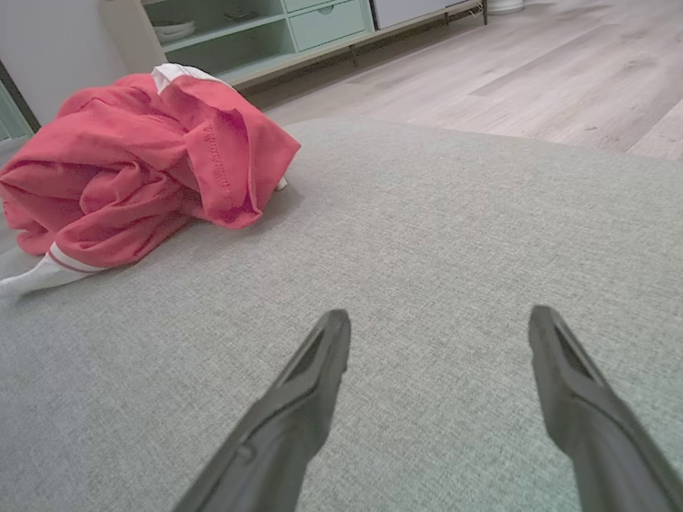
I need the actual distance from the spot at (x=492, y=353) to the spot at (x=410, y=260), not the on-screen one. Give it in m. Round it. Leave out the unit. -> 0.08
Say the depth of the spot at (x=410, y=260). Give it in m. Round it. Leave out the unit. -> 0.23
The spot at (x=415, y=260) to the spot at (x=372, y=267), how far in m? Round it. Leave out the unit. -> 0.02
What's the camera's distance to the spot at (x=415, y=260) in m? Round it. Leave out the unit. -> 0.22
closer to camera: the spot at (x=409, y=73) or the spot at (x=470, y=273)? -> spot at (x=470, y=273)
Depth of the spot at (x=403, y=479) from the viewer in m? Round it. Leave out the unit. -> 0.13
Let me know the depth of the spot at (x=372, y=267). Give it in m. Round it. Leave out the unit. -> 0.23
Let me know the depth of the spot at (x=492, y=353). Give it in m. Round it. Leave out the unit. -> 0.16
